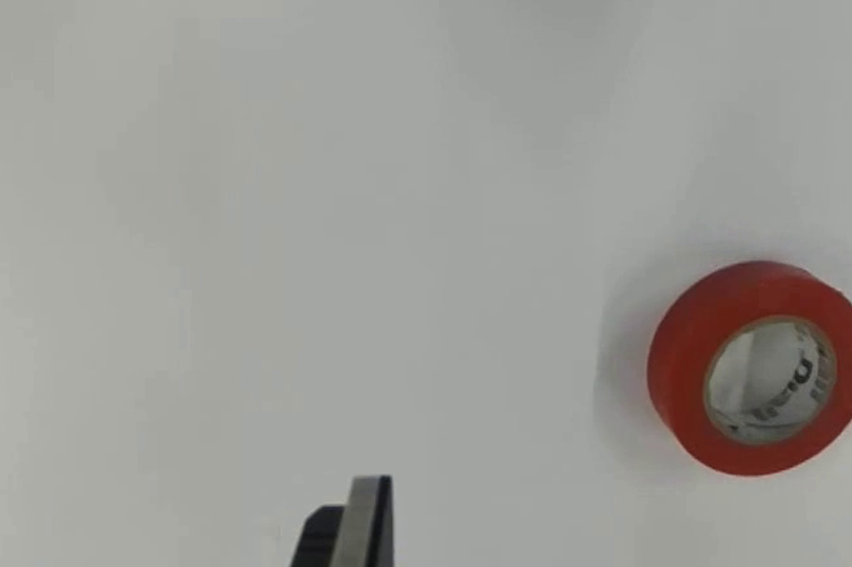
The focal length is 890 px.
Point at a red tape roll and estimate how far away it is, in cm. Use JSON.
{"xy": [759, 357], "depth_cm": 28.5}
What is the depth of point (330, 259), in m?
0.258
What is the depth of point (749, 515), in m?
0.310
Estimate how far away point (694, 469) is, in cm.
30.0
